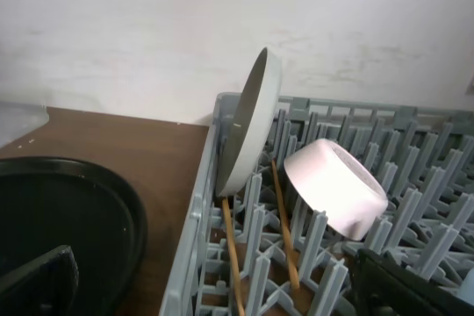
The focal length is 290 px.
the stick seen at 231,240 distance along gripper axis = 0.17 metres
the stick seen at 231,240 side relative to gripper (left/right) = right
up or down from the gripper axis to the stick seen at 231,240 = down
